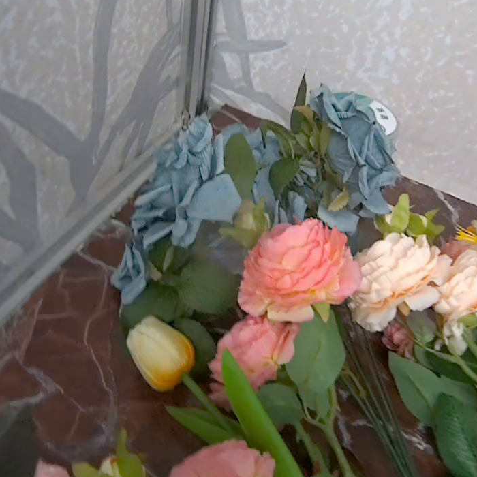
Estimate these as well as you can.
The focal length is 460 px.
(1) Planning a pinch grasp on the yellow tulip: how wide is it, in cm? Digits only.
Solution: 4.2
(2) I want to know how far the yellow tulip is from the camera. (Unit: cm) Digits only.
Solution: 28.2
